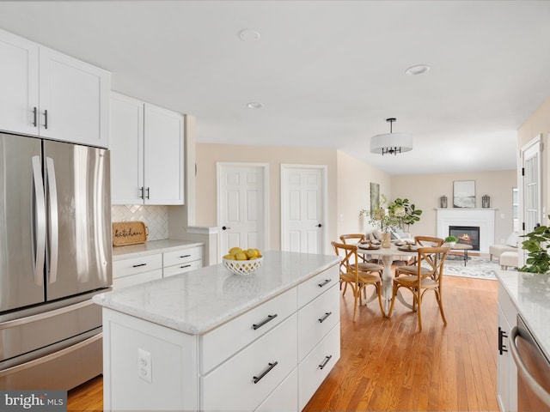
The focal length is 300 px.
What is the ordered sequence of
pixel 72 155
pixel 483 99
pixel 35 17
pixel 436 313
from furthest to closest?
1. pixel 436 313
2. pixel 483 99
3. pixel 72 155
4. pixel 35 17

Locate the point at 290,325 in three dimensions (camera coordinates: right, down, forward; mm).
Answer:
(89, 670, 1701)

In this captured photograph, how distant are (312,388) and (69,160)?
2.26 metres

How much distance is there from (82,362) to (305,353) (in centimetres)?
161

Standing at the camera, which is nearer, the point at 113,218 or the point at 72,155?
the point at 72,155

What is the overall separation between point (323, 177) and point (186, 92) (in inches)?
133

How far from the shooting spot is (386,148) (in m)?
3.80

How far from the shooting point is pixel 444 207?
9.45 meters

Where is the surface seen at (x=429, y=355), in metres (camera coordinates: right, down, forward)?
(1.37, 1.33, 2.71)

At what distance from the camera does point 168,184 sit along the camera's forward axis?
3.40 metres

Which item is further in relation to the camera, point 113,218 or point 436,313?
point 436,313

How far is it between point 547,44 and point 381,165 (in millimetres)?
6276

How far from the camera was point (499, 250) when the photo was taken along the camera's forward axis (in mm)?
6578

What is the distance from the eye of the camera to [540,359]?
1047mm

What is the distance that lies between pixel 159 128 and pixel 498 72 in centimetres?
320

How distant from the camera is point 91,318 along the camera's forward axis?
2.26m

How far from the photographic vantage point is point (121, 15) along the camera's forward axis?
1.73 meters

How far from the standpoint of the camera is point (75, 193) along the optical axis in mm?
2145

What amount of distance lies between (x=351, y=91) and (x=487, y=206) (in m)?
8.16

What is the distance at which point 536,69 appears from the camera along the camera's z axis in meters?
2.44

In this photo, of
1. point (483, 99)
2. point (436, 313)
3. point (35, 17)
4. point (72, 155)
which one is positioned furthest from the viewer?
point (436, 313)

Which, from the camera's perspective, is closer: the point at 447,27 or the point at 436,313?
the point at 447,27

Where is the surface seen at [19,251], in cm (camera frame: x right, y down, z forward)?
(-157, 28, 186)
